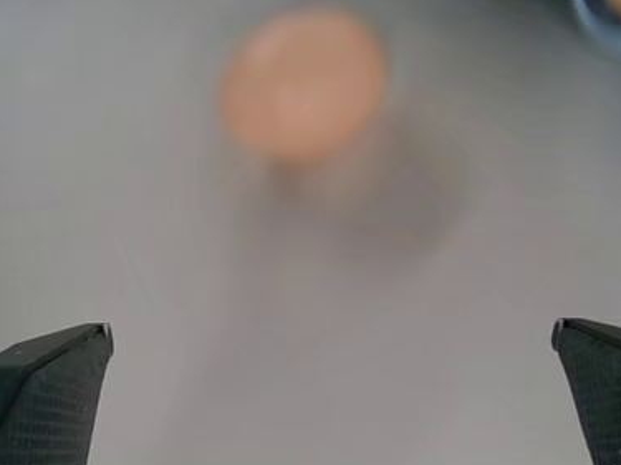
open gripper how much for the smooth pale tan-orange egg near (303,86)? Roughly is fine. 5 cm
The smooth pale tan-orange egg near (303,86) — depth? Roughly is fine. 19 cm
